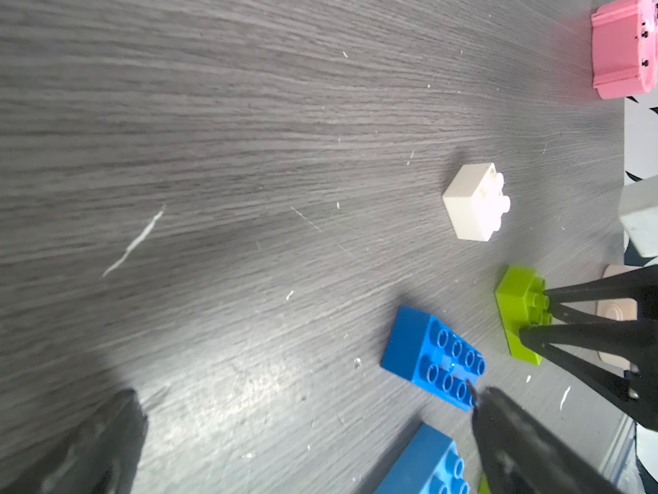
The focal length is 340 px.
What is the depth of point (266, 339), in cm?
12.9
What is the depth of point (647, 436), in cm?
58.3
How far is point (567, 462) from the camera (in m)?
0.068
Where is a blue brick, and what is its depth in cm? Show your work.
Location: (427, 353)
Endpoints: (419, 387), (450, 330)
Size in the image = sqrt((450 - 419)^2 + (387 - 330)^2) = 65 px
Actual size: about 3.0 cm
Distance from the camera = focal length * actual size / size in the image = 340 * 3.0 / 65 = 15.7 cm
